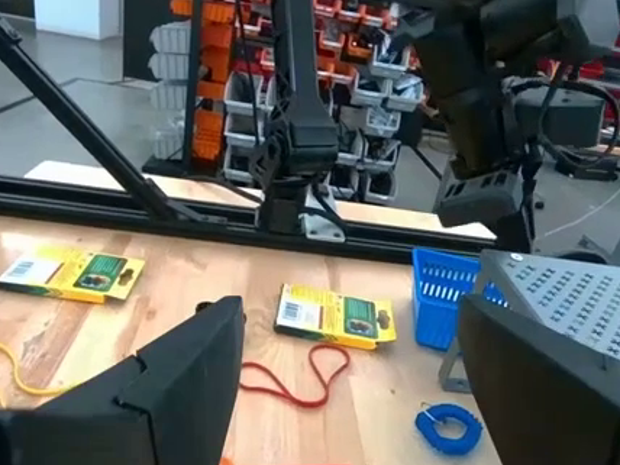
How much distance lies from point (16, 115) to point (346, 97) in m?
2.408

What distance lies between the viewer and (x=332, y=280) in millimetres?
548

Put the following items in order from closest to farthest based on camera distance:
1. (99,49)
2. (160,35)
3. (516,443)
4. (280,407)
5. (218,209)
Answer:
(516,443)
(280,407)
(218,209)
(160,35)
(99,49)

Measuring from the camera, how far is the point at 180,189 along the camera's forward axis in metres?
0.673

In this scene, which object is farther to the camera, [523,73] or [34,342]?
[34,342]

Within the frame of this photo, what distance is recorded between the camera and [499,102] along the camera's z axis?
35.2 cm

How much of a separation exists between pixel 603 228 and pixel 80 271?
3.573 m

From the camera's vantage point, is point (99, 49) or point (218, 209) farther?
point (99, 49)

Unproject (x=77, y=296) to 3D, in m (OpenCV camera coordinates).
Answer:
(-0.218, 0.060, 0.433)

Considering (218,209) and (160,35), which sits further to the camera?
(160,35)

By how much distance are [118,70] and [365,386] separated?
4.821m

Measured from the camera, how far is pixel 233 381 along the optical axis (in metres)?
0.096

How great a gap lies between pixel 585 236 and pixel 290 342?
3.143 metres

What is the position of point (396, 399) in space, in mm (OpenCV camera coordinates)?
(73, 142, 398)

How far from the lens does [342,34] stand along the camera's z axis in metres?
2.014

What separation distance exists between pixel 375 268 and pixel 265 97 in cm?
168.0

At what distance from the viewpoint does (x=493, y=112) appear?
0.353 m

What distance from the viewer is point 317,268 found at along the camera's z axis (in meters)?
0.566

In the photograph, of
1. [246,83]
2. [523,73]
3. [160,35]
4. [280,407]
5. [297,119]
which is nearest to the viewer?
[523,73]

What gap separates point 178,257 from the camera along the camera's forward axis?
53.5 centimetres

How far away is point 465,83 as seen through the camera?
347 millimetres

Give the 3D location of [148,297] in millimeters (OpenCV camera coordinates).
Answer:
(-160, 64, 460)

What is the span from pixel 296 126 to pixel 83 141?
0.775ft
